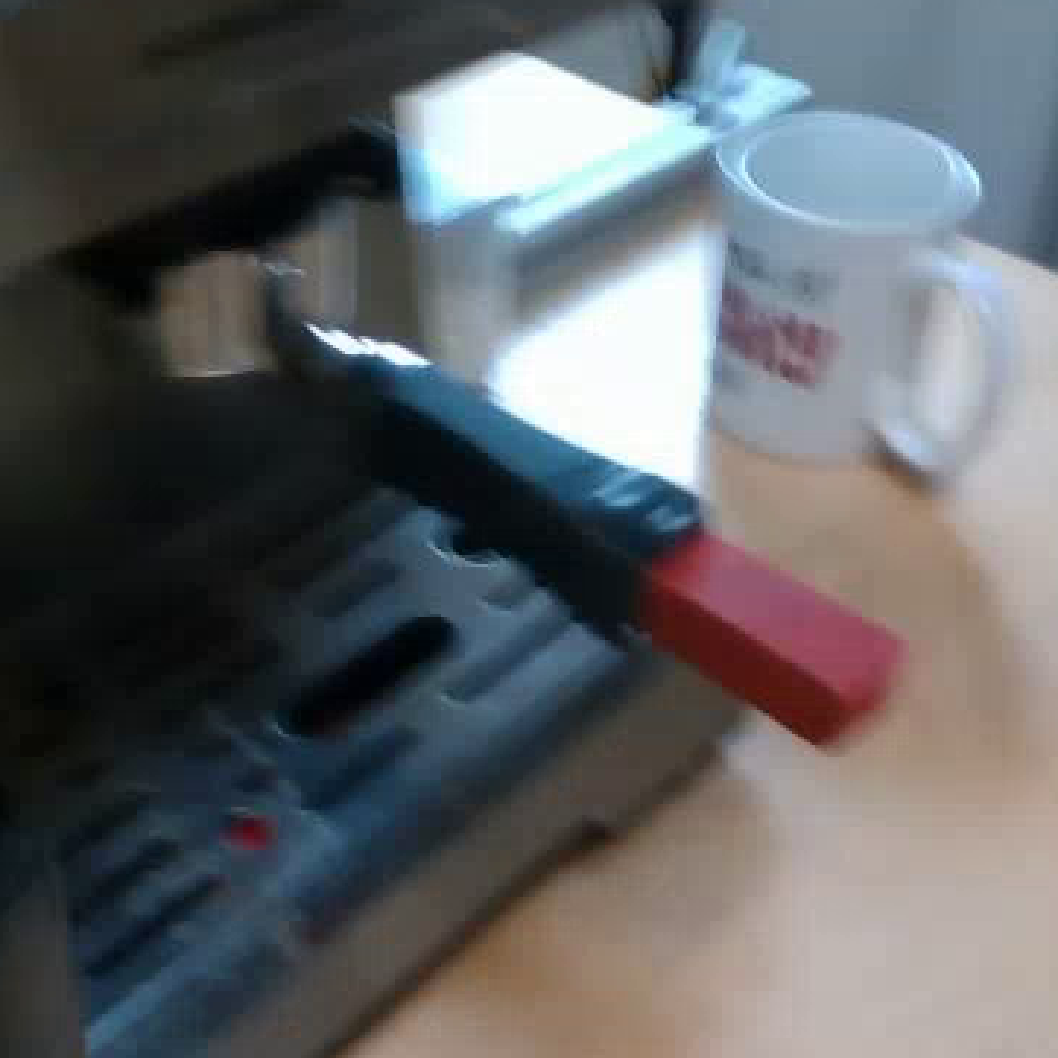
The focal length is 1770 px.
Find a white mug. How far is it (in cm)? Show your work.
Pixel: (805, 261)
Edge pixels: (860, 451), (872, 118)
Apparent span = sqrt((872 - 860)**2 + (451 - 118)**2) = 333 px
True span ~ 11.6 cm
Distance = focal length * true span / apparent span = 1770 * 11.6 / 333 = 61.7 cm
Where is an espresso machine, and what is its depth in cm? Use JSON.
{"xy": [71, 740], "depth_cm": 41.9}
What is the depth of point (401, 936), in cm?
40.2
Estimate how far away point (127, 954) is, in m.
0.371
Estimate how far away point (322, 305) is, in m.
0.371
